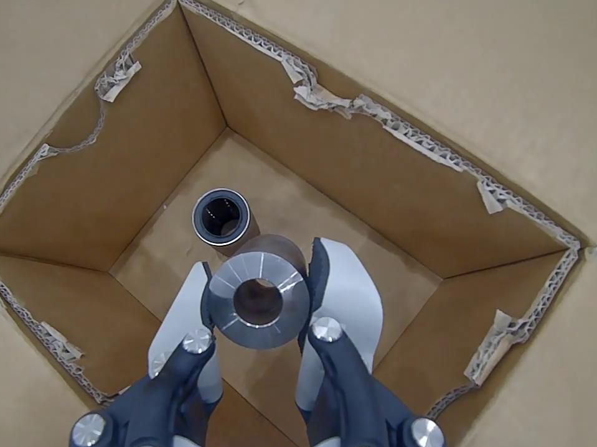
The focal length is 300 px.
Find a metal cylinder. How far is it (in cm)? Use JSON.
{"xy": [222, 219], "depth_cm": 29.3}
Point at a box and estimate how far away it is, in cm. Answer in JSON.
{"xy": [460, 116], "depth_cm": 15.0}
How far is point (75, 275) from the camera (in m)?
0.269
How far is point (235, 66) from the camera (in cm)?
22.2
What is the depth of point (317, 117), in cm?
20.6
